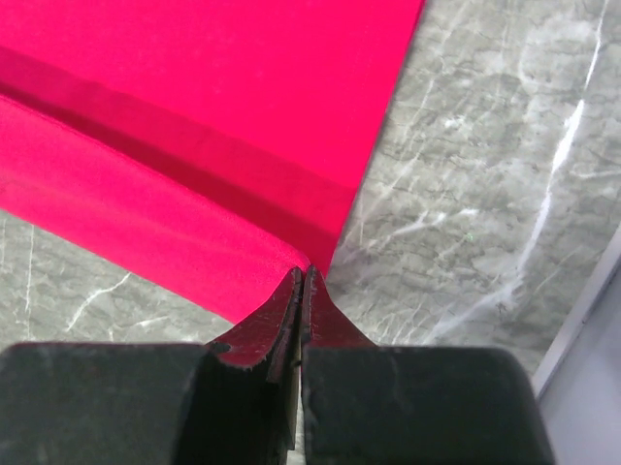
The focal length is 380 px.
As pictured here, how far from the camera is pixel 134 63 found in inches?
8.20

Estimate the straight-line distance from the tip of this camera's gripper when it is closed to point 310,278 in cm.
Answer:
1.9

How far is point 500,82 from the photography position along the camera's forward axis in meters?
0.175

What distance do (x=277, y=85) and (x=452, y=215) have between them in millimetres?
111

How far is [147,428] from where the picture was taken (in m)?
0.029

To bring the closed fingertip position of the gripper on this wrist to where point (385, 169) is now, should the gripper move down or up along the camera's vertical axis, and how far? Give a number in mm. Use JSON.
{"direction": "up", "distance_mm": 50}

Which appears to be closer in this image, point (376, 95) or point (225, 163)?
point (376, 95)

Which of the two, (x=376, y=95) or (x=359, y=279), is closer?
(x=376, y=95)

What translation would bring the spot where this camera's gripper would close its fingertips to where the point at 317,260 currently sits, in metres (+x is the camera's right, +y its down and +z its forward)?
(0.005, -0.002, 0.059)

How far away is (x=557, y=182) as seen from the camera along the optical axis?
0.585 feet

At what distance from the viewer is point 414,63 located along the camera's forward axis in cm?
18.1

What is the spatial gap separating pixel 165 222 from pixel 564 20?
0.219 m

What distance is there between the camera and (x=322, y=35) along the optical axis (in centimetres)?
18.4

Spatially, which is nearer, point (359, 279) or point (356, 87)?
point (356, 87)

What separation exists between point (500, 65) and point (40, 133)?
9.94 inches

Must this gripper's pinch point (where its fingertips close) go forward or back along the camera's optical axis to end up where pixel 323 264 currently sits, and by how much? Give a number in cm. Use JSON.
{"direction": "forward", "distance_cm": 6.0}

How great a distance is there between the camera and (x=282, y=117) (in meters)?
0.197

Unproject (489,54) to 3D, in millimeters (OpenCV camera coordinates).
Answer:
(79, -81, 174)

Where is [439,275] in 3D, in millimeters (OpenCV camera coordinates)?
(63, 24, 198)

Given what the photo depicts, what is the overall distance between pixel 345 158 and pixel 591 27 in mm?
120

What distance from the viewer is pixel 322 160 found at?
7.74 inches

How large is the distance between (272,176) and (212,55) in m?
0.070

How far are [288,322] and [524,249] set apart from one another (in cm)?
14.4

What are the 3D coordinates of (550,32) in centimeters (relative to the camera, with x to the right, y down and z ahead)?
(10.3, -8.8, 16.7)

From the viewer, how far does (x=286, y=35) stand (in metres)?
0.187
